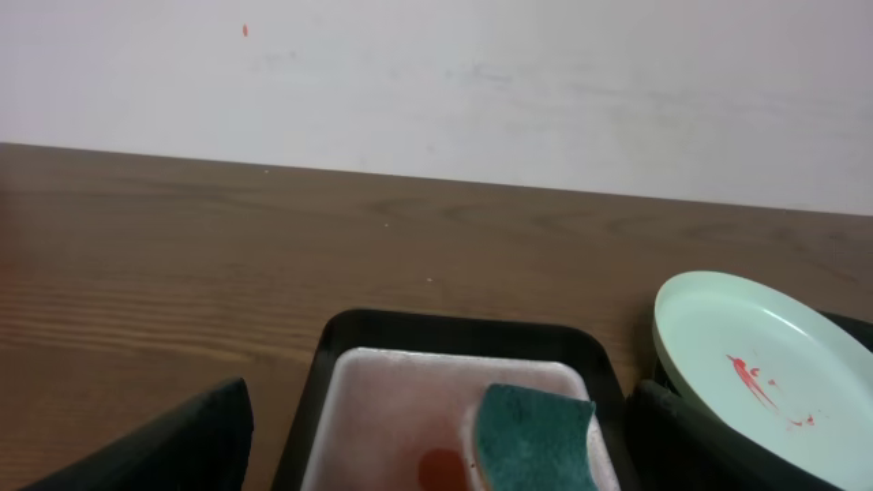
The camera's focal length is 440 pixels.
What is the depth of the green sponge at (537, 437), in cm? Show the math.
Actual span ≈ 6.2 cm
Endpoints: (475, 437), (585, 437)
Span in the image = 585 − 475 = 110 px
Depth = focal length × actual span ÷ span in the image = 440 × 6.2 ÷ 110 = 24.8 cm
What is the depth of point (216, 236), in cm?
43.2
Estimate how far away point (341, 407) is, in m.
0.28
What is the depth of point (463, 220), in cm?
51.2
